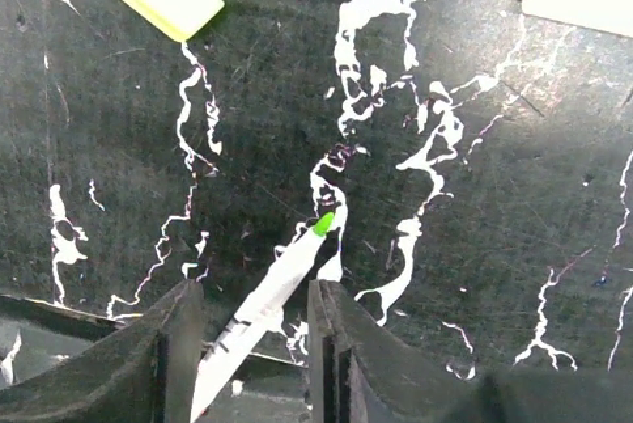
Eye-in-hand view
How far does the green cap at (x=321, y=227) sit to either side of the jaws?

1.8 cm to the right.

Hey, is the white pen within 4 cm of your fingertips right now?

Yes.

Estimate how far from the lens the green cap at (x=321, y=227) is.

14.9 cm.

